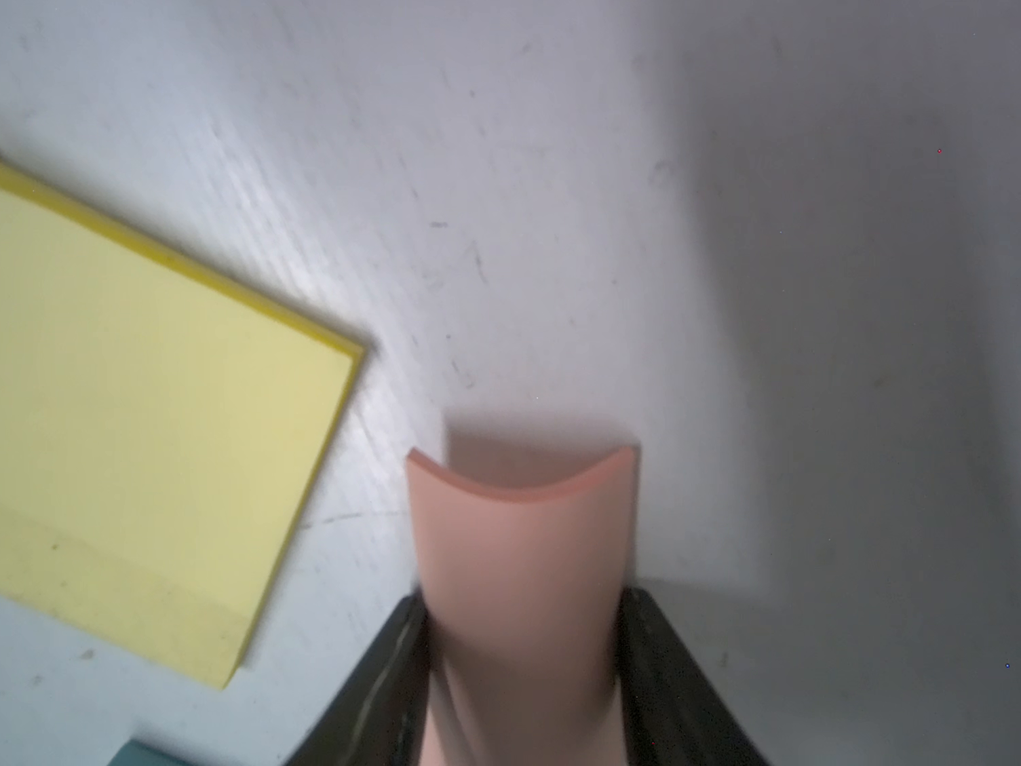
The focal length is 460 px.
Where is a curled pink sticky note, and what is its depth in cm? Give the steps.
Position in the image: (508, 611)
Opposite edges: (428, 606), (617, 606)
Size in the image = 617 - 428 = 189 px
Actual size ~ 3.2 cm
Distance = focal length * actual size / size in the image = 460 * 3.2 / 189 = 7.8 cm
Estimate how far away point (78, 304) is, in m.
0.070
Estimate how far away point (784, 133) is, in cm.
6.3
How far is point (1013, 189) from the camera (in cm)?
6.4
